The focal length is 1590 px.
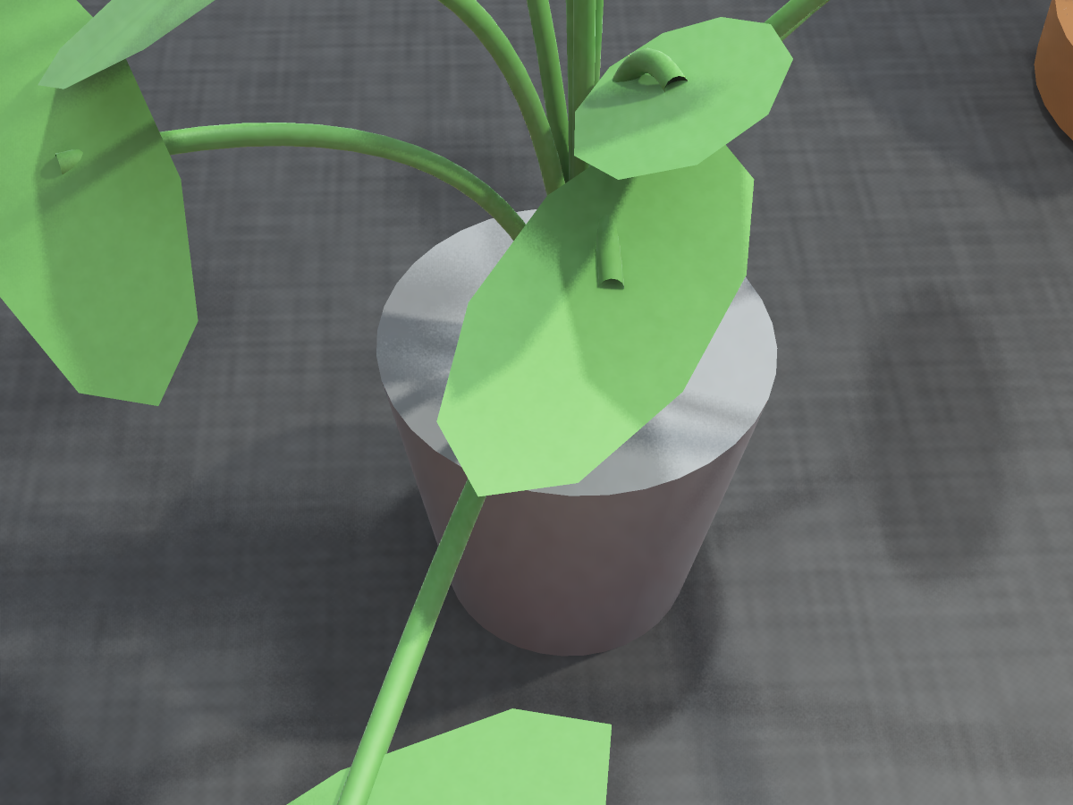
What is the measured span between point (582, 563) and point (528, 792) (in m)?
0.130

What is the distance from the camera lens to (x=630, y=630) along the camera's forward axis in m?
0.379

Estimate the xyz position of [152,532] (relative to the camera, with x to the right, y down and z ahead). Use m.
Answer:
(-0.098, 0.033, 0.406)

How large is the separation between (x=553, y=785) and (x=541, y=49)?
0.144 metres

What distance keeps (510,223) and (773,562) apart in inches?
5.41

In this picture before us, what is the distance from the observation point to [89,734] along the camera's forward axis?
1.204 feet

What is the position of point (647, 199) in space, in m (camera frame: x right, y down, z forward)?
(0.018, -0.034, 0.262)

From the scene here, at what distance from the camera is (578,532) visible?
0.330 metres

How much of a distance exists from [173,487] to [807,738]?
175mm

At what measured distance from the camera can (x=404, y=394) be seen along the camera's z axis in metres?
0.334

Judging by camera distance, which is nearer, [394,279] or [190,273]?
[190,273]

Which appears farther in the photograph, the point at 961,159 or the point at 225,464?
the point at 961,159

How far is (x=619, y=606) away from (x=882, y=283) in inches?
6.28

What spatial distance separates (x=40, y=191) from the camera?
0.843 feet

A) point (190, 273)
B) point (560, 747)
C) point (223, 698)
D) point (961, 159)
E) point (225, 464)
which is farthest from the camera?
point (961, 159)

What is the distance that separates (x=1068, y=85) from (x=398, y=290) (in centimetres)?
26.4

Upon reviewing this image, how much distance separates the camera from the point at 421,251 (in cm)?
47.8

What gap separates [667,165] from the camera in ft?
0.686

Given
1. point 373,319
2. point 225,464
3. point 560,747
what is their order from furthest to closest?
point 373,319 → point 225,464 → point 560,747

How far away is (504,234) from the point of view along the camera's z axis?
1.206 feet

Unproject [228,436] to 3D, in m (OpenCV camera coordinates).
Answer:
(-0.083, 0.009, 0.428)

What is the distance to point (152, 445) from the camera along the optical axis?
0.426m

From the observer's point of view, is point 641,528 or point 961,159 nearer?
point 641,528
